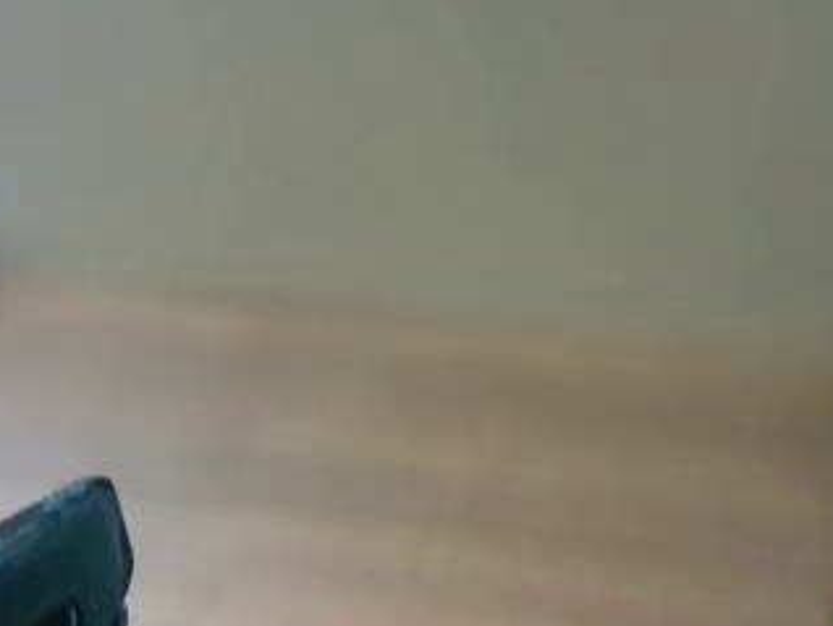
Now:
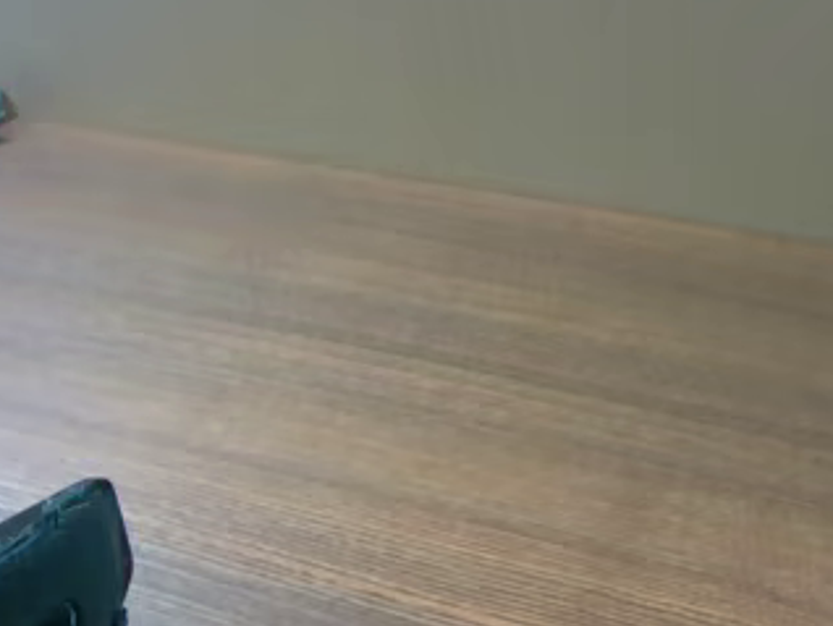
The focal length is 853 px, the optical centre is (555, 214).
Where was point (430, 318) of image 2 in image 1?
[390, 480]
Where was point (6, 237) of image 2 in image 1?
out of view
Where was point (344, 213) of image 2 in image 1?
[304, 370]
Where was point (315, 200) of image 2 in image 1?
[277, 358]
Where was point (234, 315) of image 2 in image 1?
[213, 496]
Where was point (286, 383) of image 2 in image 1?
[267, 565]
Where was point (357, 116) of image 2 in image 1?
[309, 270]
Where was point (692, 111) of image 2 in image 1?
[612, 252]
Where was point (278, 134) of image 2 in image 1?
[237, 289]
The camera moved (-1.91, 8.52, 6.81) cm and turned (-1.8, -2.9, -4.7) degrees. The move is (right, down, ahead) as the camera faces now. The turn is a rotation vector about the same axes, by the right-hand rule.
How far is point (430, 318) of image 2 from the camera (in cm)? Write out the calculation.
Match in image 1: (390, 480)
Lens distortion: small
Corrected for the turn = (390, 480) rotated by (1.8, 2.9, 4.7) degrees = (416, 436)
Parallax in y = 436 - 318 = 118 px
Pixels from centre = 436 - 214 = 222 px
Depth = (focal length * move down - pixels from centre * move ahead) / parallax = (853 * 8.52 - 222 * 6.81) / 118 = (7267.56 - 1511.82) / 118 = 5755.74 / 118 = 48.8 cm
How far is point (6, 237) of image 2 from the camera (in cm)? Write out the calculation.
Match in image 1: out of view, so can't triangulate
Depth: about 54.0 cm
